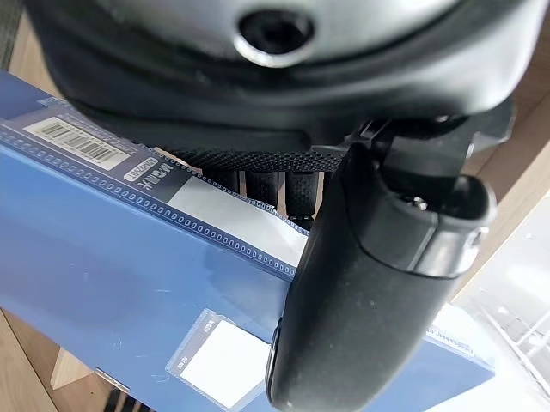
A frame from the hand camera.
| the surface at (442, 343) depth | 11.5 centimeters |
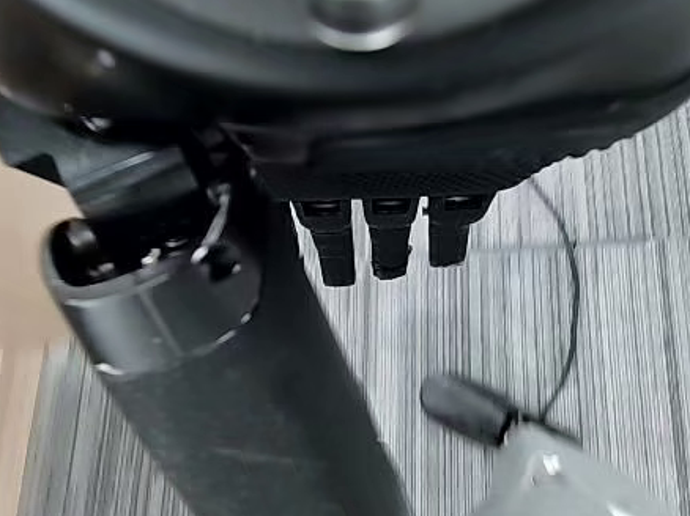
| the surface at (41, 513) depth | 63.3 centimeters |
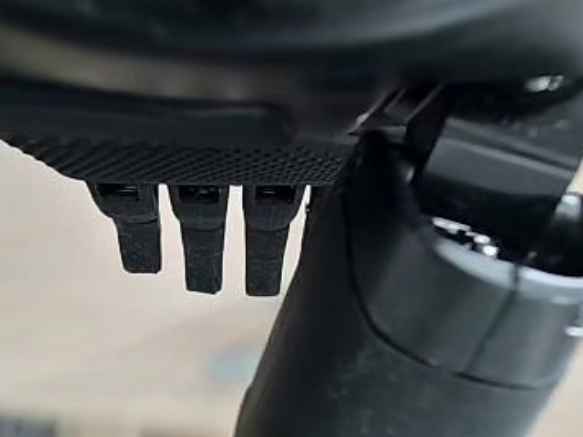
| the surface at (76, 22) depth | 4.7 centimeters |
